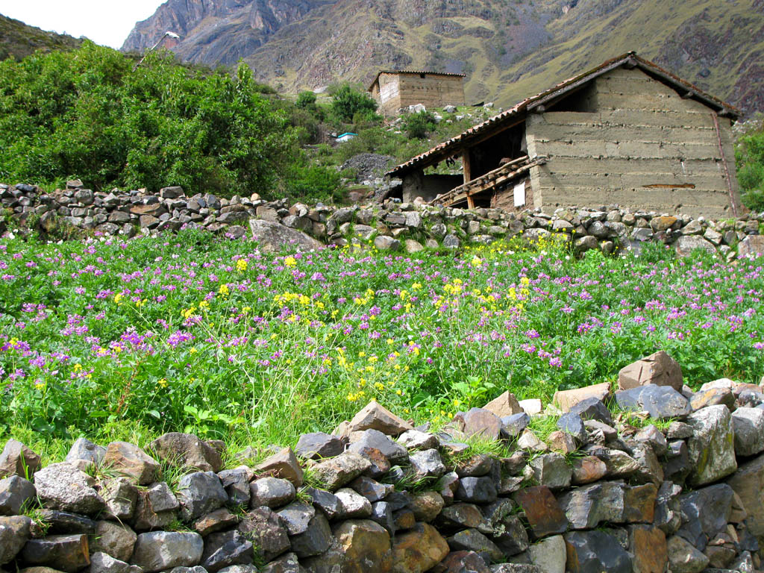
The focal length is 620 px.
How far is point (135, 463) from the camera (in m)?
2.312
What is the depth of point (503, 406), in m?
3.779
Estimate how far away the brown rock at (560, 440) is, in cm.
339.1
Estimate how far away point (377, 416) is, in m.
3.238
